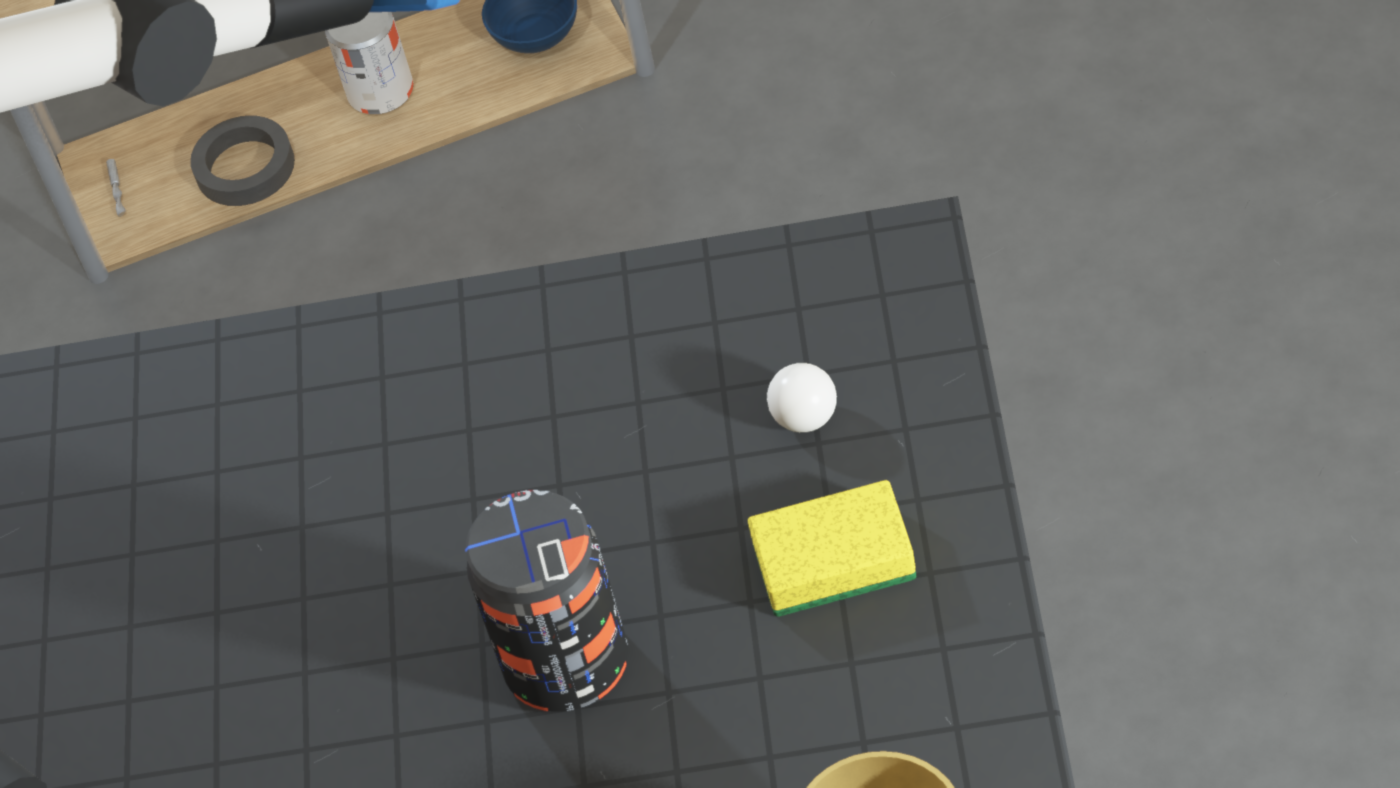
* **which farther the point at x=130, y=45 or the sponge near x=832, y=548:** The sponge near x=832, y=548
* **the point at x=523, y=252 range from camera:** 10.5 feet
* **the jar near x=546, y=600 depth:** 5.5 feet
* **which farther the point at x=97, y=91 or the point at x=839, y=500:** The point at x=97, y=91
* **measured distance the sponge near x=832, y=548 to the point at x=868, y=726:** 0.4 feet
